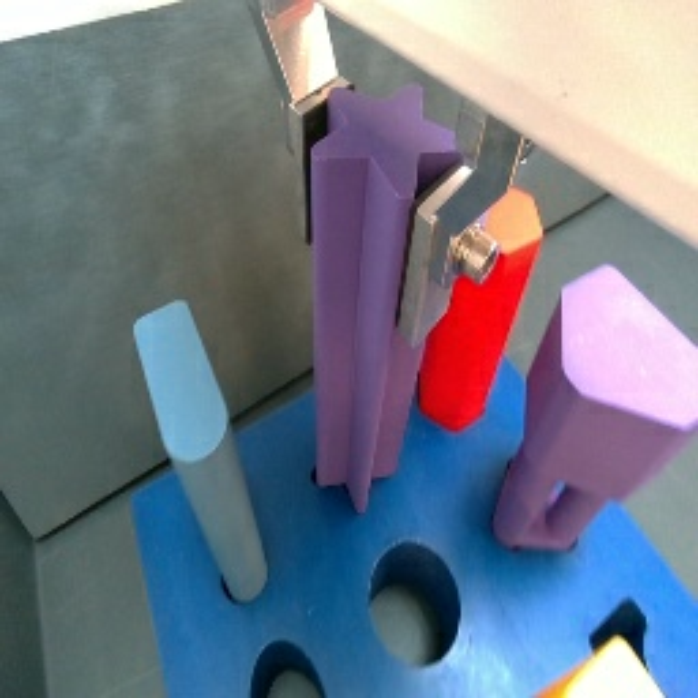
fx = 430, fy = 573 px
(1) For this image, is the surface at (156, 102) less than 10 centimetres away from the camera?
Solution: Nope
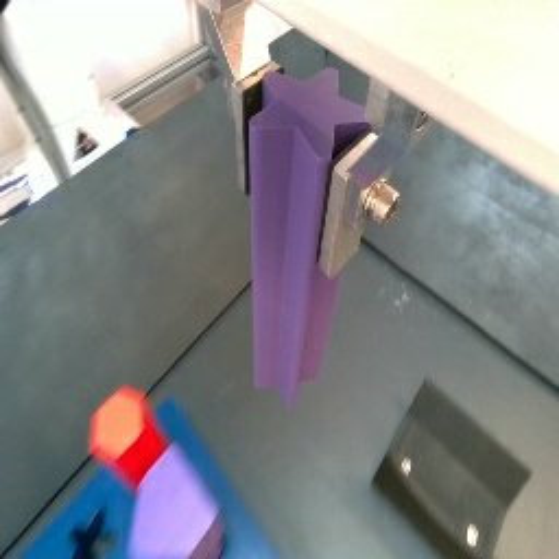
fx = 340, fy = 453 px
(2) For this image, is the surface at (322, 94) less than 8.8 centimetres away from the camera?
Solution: Nope
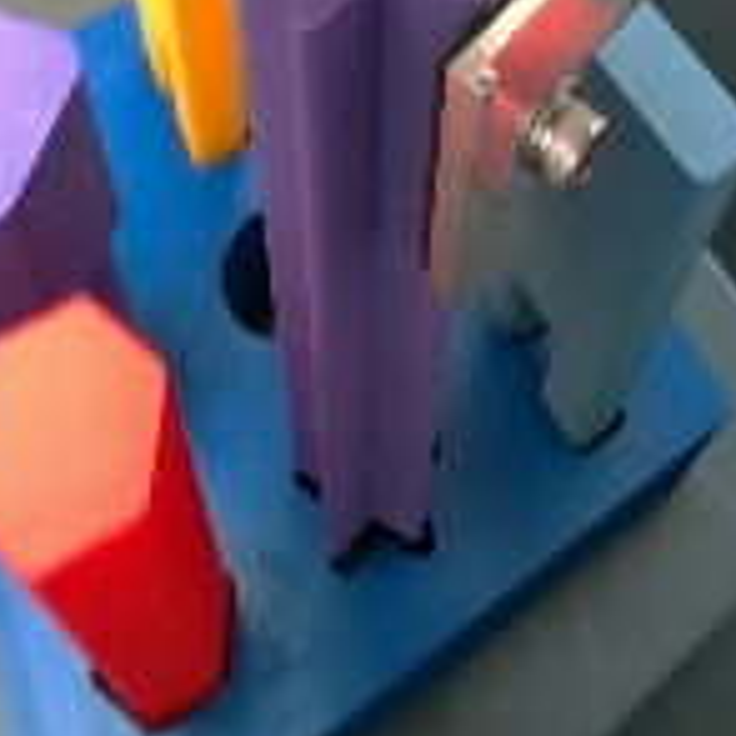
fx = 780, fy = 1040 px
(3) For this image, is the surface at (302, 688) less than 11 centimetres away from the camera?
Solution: Nope
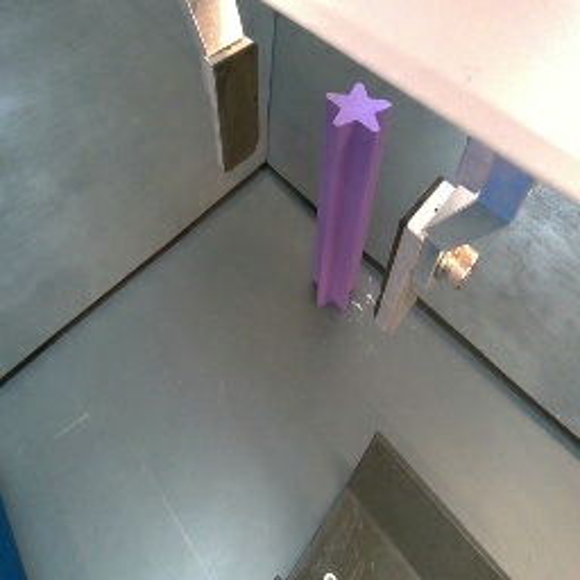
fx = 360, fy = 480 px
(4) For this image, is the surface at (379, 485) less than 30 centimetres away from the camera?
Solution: Yep
